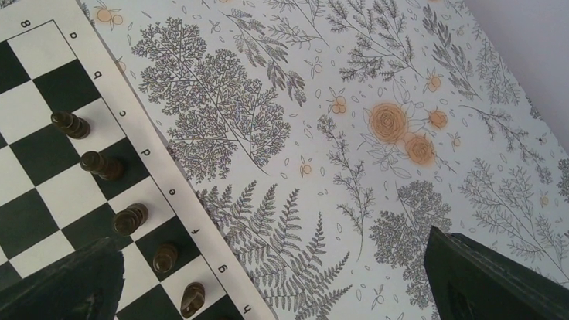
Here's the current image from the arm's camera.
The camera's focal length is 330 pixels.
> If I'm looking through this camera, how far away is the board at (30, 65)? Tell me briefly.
Roughly 256 millimeters from the viewpoint.
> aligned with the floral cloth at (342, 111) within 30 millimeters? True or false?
false
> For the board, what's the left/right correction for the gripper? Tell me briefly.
Should be 197 millimeters left.
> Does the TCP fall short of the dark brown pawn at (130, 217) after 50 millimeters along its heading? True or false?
true
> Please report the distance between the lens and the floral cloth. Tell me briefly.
Close to 307 millimeters.
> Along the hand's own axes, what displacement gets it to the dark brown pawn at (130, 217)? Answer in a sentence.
The gripper should go 97 millimeters left, 66 millimeters down and 96 millimeters forward.
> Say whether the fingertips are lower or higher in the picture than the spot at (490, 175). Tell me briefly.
In the picture, the fingertips appear lower than the spot at (490, 175).
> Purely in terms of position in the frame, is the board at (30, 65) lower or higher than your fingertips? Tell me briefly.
In the frame, the board at (30, 65) appears higher than the fingertips.
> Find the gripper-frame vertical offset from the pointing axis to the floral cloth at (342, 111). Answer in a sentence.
The up/down move of the end effector in its own frame that lines it up with the floral cloth at (342, 111) is 39 millimeters down.
